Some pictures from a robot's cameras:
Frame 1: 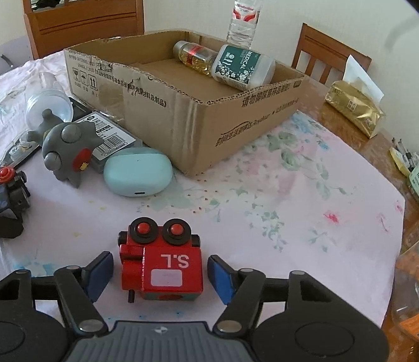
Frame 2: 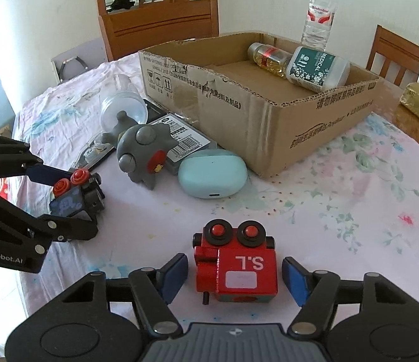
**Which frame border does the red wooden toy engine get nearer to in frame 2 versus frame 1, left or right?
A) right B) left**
A)

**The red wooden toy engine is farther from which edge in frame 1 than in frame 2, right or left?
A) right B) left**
A)

